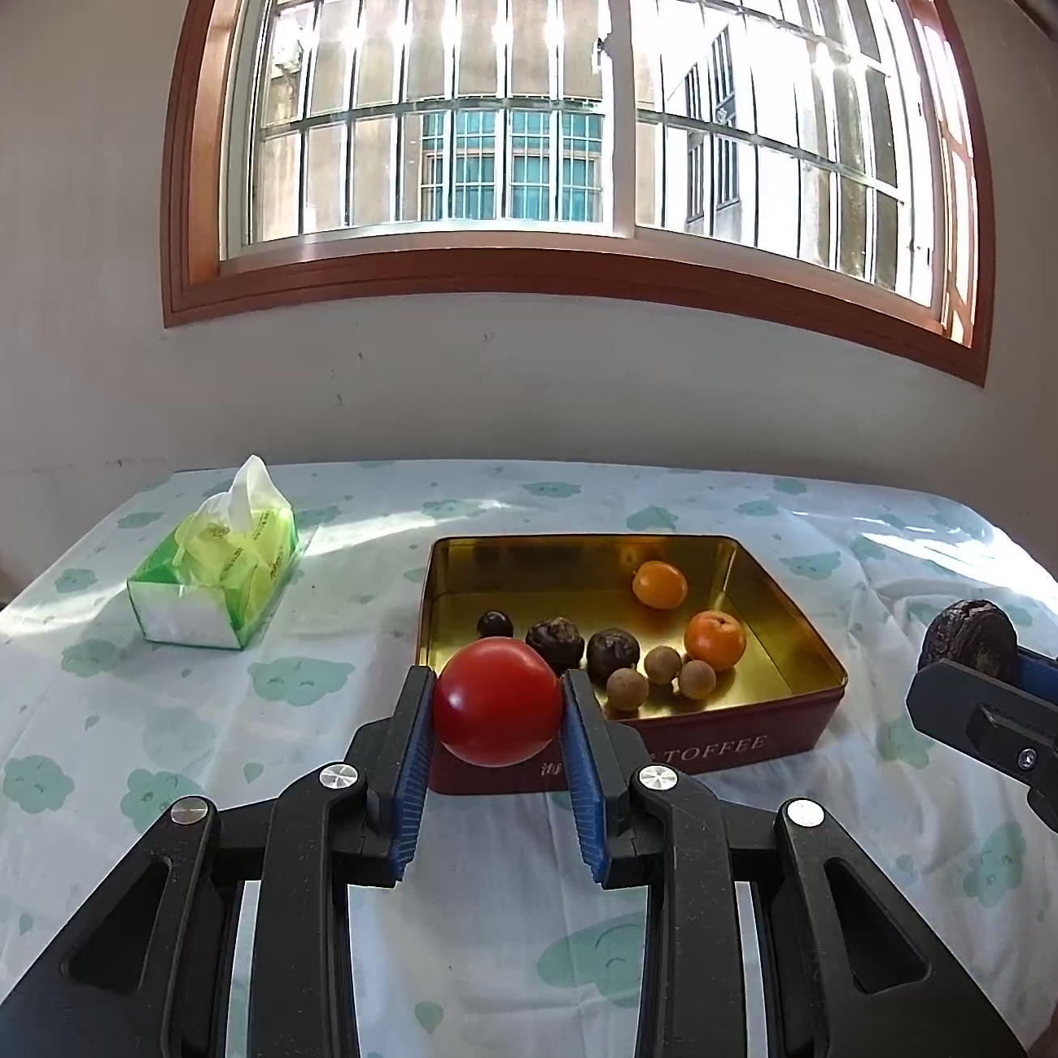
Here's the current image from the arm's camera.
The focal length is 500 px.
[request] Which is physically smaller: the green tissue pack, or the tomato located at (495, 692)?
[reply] The tomato.
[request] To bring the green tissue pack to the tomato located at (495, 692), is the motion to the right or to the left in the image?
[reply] Right.
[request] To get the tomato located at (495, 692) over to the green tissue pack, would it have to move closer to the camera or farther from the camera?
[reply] Farther.
